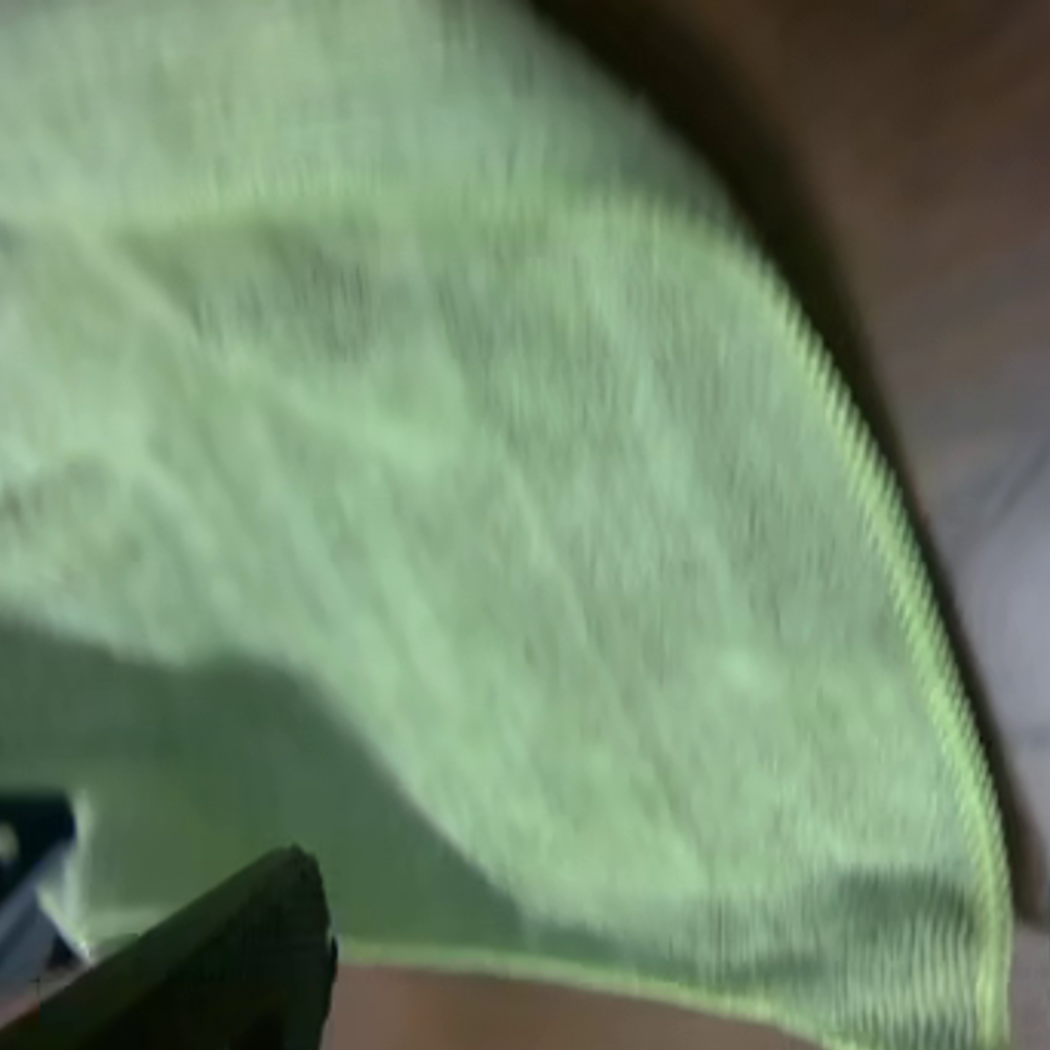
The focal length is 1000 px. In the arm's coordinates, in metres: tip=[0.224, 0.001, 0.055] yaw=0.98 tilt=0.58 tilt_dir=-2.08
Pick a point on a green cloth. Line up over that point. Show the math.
Green cloth: pixel (437, 572)
Spot straight below the gripper: (927, 609)
Error right in the image: about -0.107 m
Error up in the image: about -0.027 m (measured in the arm's xy plane; from this camera angle, the point appears above the landing spot)
Image right, in the arm's axes = (cos(yaw), sin(yaw)) = (cos(0.98), sin(0.98)) = (0.557, 0.830)
Image up, in the arm's axes = (-sin(yaw), cos(yaw)) = (-0.830, 0.557)
Move = error right * image right + error up * image up = -0.107 * (0.557, 0.830) + (-0.027) * (-0.830, 0.557) = (-0.037, -0.104) m
New position = tip + move = (0.224, 0.001) + (-0.037, -0.104) = (0.187, -0.103) m
Distance to move = sqrt((-0.037)^2 + (-0.104)^2) = 0.110 m
Already lined up (within 0.02 m)? 0.110 >= 0.02, so no
